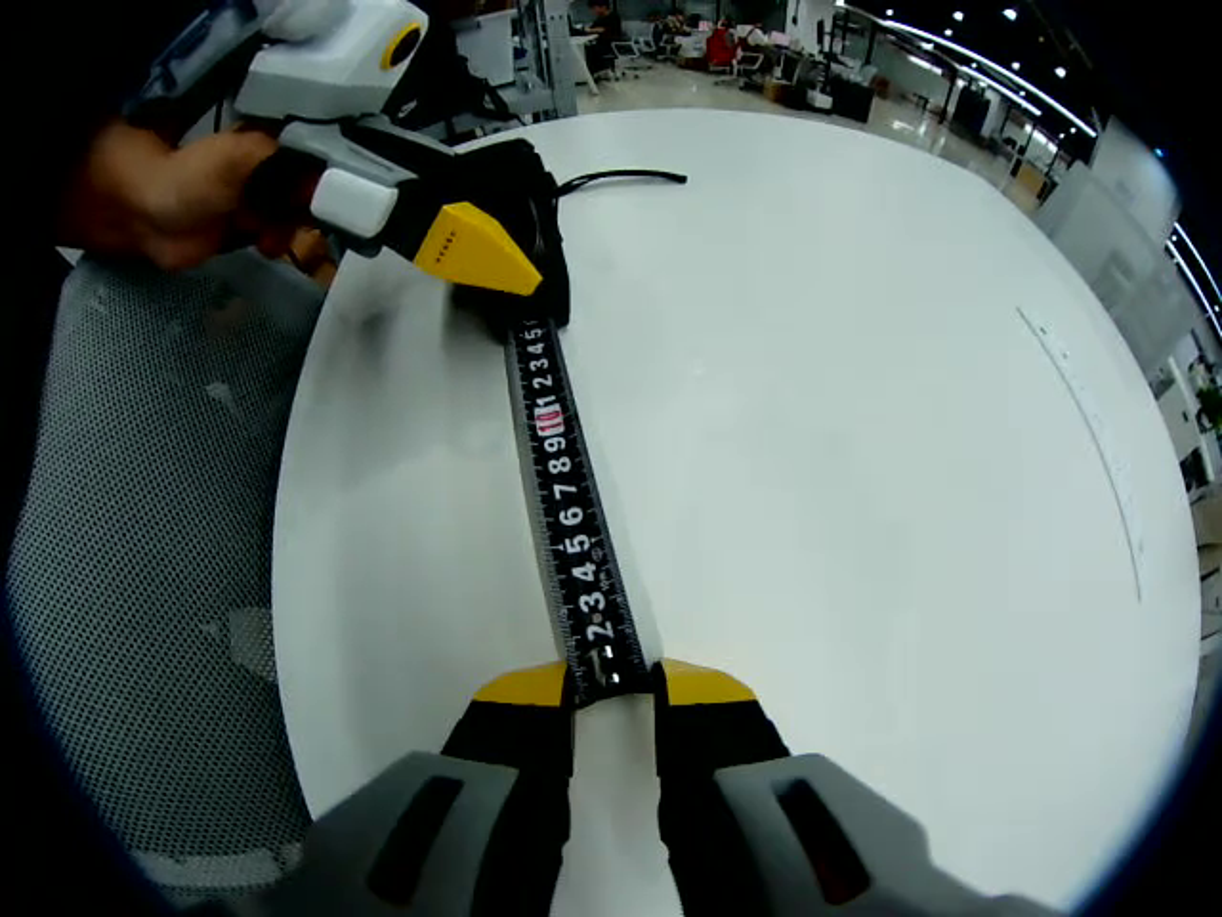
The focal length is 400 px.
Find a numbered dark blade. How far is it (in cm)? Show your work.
Pixel: (583, 583)
Opposite edges: (533, 522), (600, 504)
Span in pixels = √((600 − 533)² + (522 − 504)²) = 69 px
Actual span ≈ 2.3 cm
Depth = focal length × actual span ÷ span in pixels = 400 × 2.3 ÷ 69 = 13.3 cm
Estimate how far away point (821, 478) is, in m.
0.154
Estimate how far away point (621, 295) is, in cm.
20.1
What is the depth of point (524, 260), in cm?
14.0
